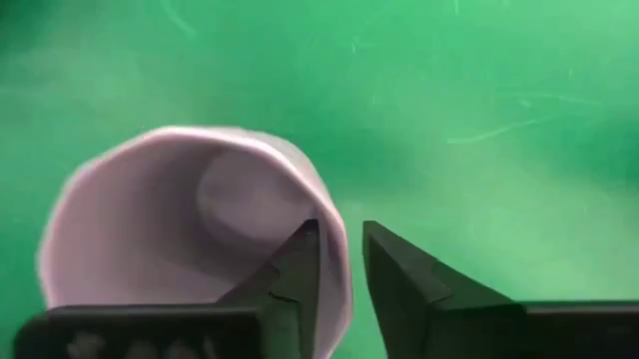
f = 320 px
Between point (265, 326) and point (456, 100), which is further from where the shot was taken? point (456, 100)
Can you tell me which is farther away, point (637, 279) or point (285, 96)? point (637, 279)
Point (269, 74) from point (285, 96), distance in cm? 1.5
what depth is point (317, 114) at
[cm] 18.5
